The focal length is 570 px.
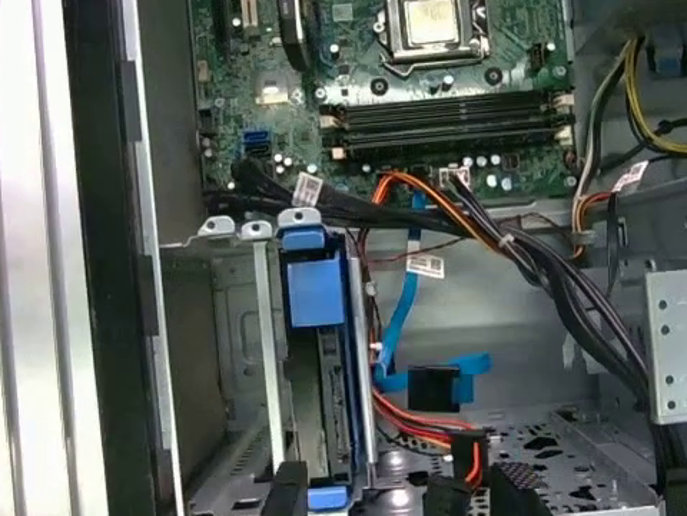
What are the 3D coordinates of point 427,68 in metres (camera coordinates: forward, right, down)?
(0.374, 0.056, -0.125)

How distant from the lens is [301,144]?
14.91 inches

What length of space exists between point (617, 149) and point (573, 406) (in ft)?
0.585

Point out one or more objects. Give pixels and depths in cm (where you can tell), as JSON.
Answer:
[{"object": "blue data cable", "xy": [397, 318]}, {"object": "black plug", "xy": [447, 490], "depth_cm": 19.8}, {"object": "green motherboard", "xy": [382, 75], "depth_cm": 37.8}, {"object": "drive cage", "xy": [318, 353], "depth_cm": 24.0}, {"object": "disk", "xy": [314, 300], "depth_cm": 23.5}]

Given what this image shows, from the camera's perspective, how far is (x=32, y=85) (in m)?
0.411

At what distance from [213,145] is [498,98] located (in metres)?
0.189

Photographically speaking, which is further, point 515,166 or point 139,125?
point 515,166

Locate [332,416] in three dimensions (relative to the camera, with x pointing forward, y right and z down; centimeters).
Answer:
(23.9, -0.4, 6.7)

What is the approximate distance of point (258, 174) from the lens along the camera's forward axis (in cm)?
32.3

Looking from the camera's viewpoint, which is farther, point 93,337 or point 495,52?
point 495,52

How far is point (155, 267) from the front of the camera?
22.7 centimetres

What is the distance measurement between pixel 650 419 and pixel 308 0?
274mm

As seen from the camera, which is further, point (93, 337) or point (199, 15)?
point (199, 15)

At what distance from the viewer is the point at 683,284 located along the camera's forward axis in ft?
0.729

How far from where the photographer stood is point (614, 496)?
0.255 m

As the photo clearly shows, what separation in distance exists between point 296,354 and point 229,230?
59mm

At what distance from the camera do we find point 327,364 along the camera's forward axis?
0.239 meters

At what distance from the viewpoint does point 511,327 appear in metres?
0.389
